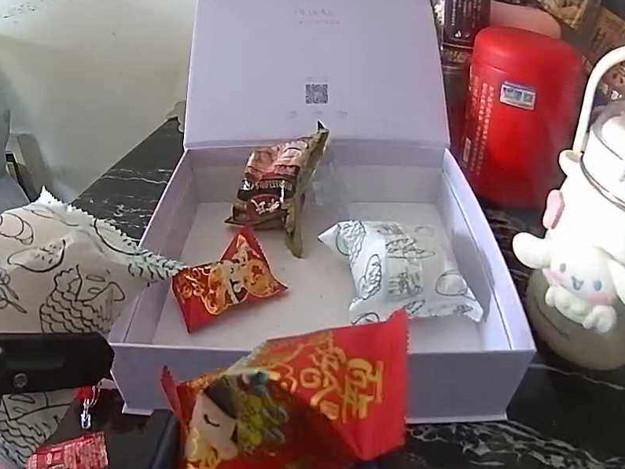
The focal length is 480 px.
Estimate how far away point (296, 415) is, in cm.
10.6
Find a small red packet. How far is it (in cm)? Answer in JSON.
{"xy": [229, 286], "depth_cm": 31.0}
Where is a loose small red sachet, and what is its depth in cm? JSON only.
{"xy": [48, 467], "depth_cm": 23.7}
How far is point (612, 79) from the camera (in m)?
0.30
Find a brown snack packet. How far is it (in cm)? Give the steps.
Position in the image: (276, 184)
Opposite edges: (243, 175), (306, 189)
Span in pixels = √((306 - 243)² + (189 - 175)²) = 65 px
True span ≈ 4.8 cm
Depth = focal length · true span / span in pixels = 480 · 4.8 / 65 = 35.4 cm
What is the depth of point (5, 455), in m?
0.13
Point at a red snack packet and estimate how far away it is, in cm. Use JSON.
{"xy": [292, 412], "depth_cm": 10.6}
